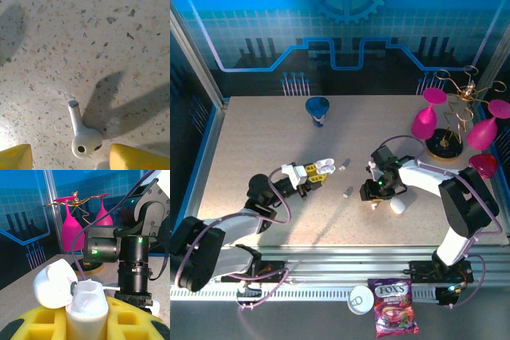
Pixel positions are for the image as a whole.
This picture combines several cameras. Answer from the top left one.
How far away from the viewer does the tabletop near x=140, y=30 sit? 8.5 centimetres
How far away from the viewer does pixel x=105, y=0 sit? 8.5 centimetres
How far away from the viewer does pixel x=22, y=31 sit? 10.5 centimetres
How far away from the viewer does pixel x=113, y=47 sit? 9.1 centimetres
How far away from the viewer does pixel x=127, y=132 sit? 10.3 centimetres
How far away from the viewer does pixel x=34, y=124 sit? 12.5 centimetres
